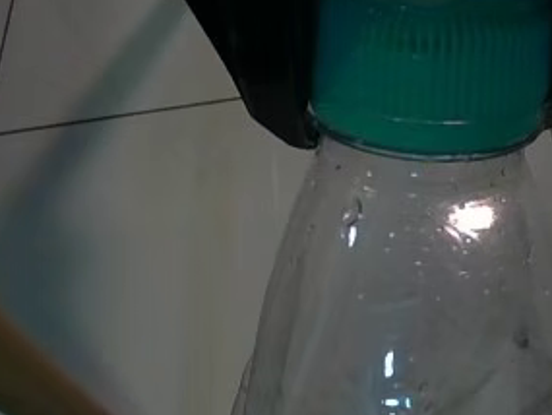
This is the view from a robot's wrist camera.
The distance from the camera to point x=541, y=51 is 86 millimetres.
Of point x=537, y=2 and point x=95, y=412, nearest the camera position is point x=537, y=2.
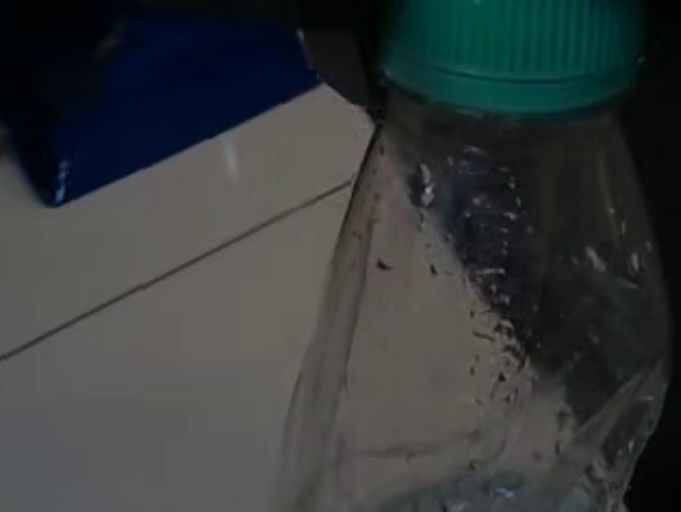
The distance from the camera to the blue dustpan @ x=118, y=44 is 786 millimetres.
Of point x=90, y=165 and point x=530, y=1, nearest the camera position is point x=530, y=1.
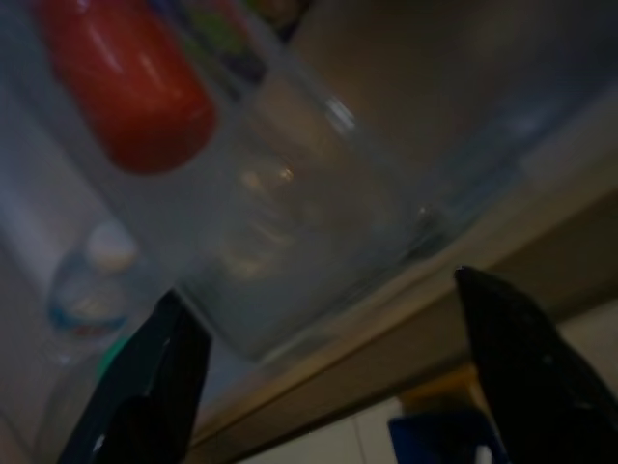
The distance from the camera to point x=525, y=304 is 82 millimetres.
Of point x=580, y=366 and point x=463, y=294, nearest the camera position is point x=580, y=366.
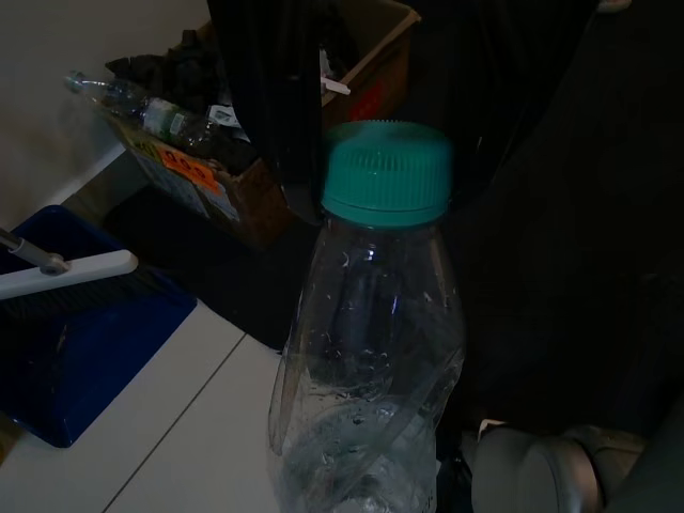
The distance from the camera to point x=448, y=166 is 83 millimetres.
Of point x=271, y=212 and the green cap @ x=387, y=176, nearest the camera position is the green cap @ x=387, y=176.
